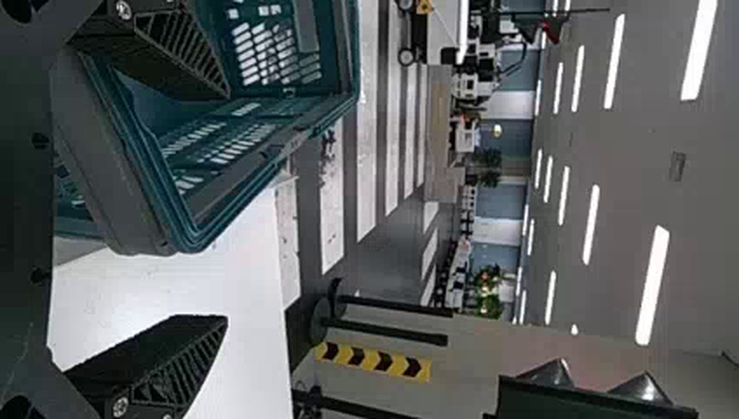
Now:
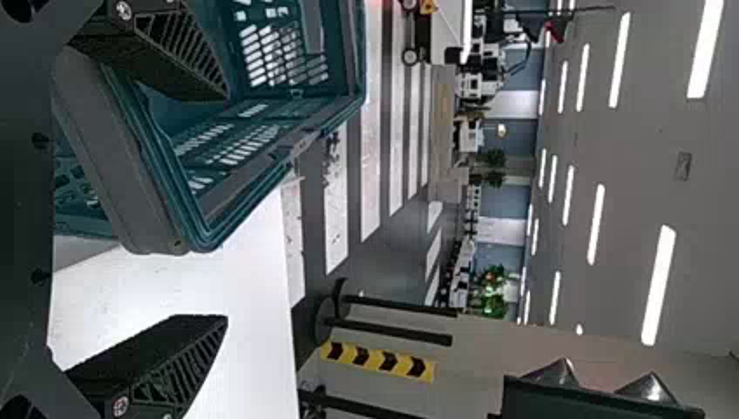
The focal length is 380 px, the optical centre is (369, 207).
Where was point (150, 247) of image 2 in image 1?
[137, 247]
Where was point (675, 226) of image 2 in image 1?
[668, 227]
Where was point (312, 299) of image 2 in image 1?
[308, 299]
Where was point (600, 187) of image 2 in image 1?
[595, 188]
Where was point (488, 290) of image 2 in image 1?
[484, 290]
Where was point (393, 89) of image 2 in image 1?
[389, 90]
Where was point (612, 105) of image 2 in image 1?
[607, 106]
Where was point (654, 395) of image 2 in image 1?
[648, 395]
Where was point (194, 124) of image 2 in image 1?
[185, 123]
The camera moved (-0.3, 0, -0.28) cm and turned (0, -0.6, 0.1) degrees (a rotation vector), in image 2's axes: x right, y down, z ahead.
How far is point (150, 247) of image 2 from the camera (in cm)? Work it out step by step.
Same point in image 1: (137, 247)
Lens distortion: small
Without the rotation = (137, 247) rotated by (0, 0.6, -0.1) degrees = (142, 247)
Shift in x = 142 - 150 = -8 px, too small to triangulate
Depth ≈ 19.4 cm
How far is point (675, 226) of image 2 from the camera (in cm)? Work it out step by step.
Same point in image 1: (668, 227)
Lens distortion: small
Without the rotation = (668, 227) rotated by (0, 0.6, -0.1) degrees = (675, 227)
Shift in y = 227 - 226 = 1 px, too small to triangulate
Depth ≈ 338.4 cm
